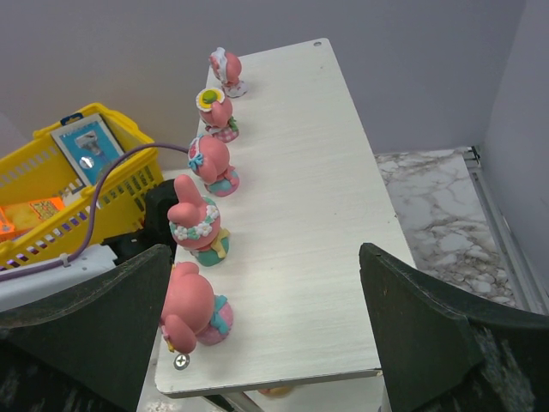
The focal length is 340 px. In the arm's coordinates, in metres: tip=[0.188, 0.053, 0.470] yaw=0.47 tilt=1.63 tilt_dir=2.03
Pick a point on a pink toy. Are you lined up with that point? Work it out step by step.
Pink toy: pixel (195, 315)
Spot straight below the gripper: (301, 347)
Gap right in the picture ≈ -0.060 m
Gap up in the picture ≈ 0.008 m
Picture right, in the arm's axes = (cos(yaw), sin(yaw)) = (cos(0.47), sin(0.47)) = (0.892, 0.453)
Picture up, in the arm's axes = (-sin(yaw), cos(yaw)) = (-0.453, 0.892)
Move = gap right · picture right + gap up · picture up = -0.060 · (0.892, 0.453) + 0.008 · (-0.453, 0.892) = (-0.057, -0.020) m
Goal = tip + move = (0.188, 0.053) + (-0.057, -0.020) = (0.131, 0.033) m
Distance to move = √((-0.057)² + (-0.020)²) = 0.060 m
Lined up (within 0.02 m)? 0.060 ≥ 0.02, so no
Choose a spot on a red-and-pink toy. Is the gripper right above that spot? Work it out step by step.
Red-and-pink toy: pixel (226, 64)
Spot straight below the gripper: (301, 347)
Gap right in the picture ≈ -0.070 m
Gap up in the picture ≈ 0.341 m
Picture right, in the arm's axes = (cos(yaw), sin(yaw)) = (cos(0.47), sin(0.47)) = (0.892, 0.453)
Picture up, in the arm's axes = (-sin(yaw), cos(yaw)) = (-0.453, 0.892)
Move = gap right · picture right + gap up · picture up = -0.070 · (0.892, 0.453) + 0.341 · (-0.453, 0.892) = (-0.217, 0.272) m
Goal = tip + move = (0.188, 0.053) + (-0.217, 0.272) = (-0.029, 0.325) m
Distance to move = √((-0.217)² + 0.272²) = 0.348 m
Lined up (within 0.02 m)? 0.348 ≥ 0.02, so no
